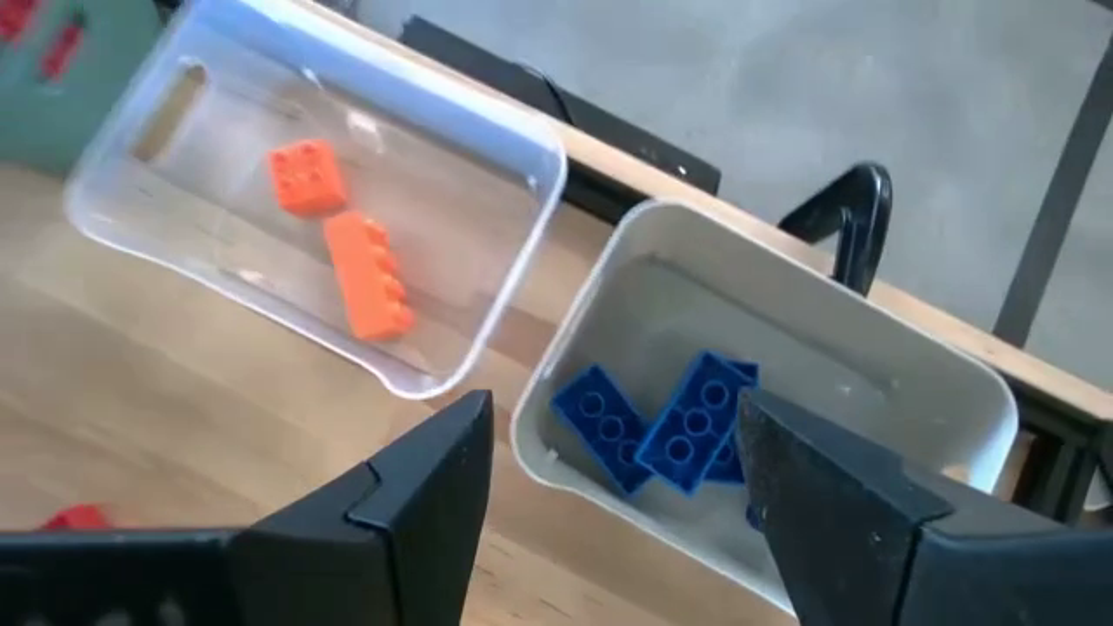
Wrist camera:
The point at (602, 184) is 0.7 in above the tabletop.
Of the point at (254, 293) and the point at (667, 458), the point at (254, 293) is lower.
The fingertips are 8.5 in off the tabletop.
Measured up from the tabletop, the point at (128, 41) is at 1.2 in.
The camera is 12.9 in above the tabletop.
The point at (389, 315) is 1.4 in above the tabletop.
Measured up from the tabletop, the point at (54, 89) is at 2.2 in.
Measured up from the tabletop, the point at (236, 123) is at 0.0 in.
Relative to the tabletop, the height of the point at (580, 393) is 1.0 in.
